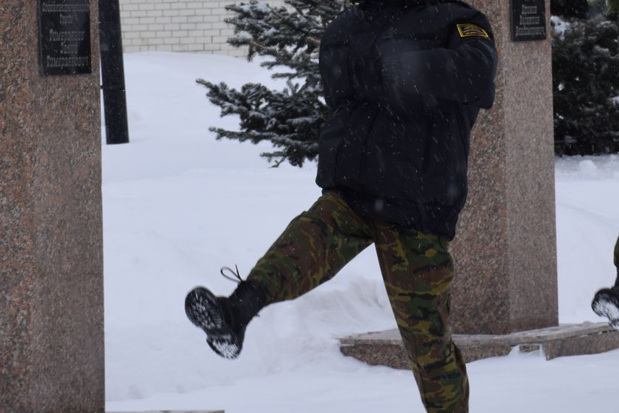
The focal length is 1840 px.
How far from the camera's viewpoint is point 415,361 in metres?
5.13

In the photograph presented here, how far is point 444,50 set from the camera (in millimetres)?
4925

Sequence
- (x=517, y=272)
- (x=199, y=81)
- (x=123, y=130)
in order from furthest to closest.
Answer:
(x=123, y=130) > (x=199, y=81) > (x=517, y=272)

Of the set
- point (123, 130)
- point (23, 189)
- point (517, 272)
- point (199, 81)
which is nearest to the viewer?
point (23, 189)

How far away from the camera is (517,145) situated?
8620 millimetres

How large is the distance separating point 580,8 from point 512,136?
7343mm

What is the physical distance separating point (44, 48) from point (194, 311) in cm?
202

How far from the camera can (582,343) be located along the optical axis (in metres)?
8.63

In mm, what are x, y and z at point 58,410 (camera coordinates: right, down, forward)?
(-900, 732, 6778)

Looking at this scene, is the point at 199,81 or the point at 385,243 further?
the point at 199,81

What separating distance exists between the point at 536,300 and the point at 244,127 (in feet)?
20.8

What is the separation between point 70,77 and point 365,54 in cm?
192

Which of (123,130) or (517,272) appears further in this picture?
(123,130)

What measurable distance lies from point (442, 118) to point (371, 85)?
215mm

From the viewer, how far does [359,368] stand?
8.58 metres

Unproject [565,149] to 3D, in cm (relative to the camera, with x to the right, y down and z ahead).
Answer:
(219, -48, 1571)

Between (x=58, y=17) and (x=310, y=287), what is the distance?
1963 mm

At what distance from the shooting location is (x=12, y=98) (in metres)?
6.55

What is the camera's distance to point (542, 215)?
8.80 m

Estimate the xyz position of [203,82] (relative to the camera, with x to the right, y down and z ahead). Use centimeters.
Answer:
(-86, -100, 1498)

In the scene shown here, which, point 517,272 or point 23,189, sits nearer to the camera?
point 23,189

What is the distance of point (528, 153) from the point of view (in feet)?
28.5

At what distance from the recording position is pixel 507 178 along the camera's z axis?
28.1ft
